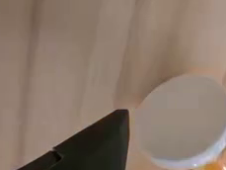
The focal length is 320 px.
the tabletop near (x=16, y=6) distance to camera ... 11.7 cm
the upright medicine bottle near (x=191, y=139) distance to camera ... 12.0 cm
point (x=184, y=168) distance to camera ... 12.0 cm
